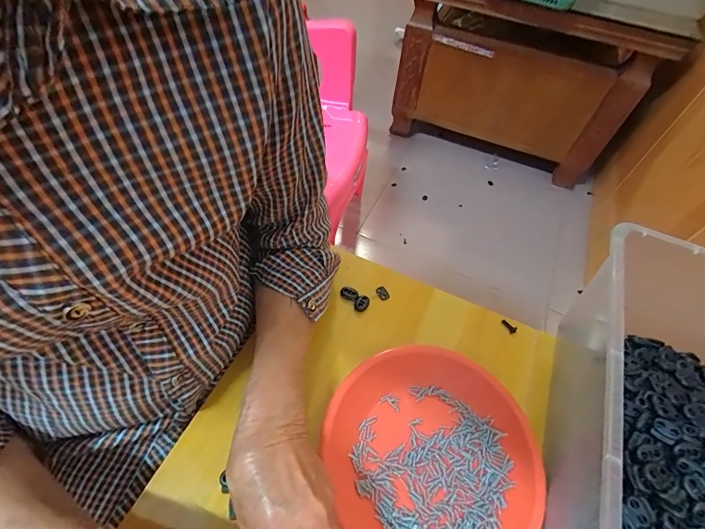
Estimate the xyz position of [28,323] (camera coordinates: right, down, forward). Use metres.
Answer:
(-0.166, 0.030, 0.187)

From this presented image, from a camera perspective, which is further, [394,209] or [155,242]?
[394,209]

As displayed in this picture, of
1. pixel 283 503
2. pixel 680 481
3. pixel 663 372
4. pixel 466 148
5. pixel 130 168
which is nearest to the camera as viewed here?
pixel 130 168

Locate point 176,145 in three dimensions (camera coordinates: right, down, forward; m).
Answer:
(-0.091, -0.061, 0.189)

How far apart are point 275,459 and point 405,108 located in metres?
1.200

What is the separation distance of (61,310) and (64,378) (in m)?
0.135

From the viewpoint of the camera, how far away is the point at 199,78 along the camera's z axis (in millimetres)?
185

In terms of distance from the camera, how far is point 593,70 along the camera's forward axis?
951 millimetres

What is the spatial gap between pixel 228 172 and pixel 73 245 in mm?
84

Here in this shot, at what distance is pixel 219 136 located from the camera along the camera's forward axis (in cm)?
19.8

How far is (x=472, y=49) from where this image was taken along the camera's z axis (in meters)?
1.044

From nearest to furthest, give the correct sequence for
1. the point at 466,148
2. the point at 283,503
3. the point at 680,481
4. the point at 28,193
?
the point at 28,193, the point at 283,503, the point at 680,481, the point at 466,148

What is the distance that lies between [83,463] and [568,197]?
4.506 feet

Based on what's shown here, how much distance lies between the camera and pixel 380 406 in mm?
368

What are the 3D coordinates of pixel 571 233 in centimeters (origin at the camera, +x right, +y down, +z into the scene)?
(64.2, -9.0, 107.2)

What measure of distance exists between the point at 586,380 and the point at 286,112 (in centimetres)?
40.9

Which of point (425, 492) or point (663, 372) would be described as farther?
point (663, 372)

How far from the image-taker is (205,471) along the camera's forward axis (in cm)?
33.1

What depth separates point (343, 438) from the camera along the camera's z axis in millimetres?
338

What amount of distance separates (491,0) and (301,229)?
936mm

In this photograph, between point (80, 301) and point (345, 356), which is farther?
point (345, 356)

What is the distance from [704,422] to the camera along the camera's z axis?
332mm

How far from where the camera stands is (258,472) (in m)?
0.262
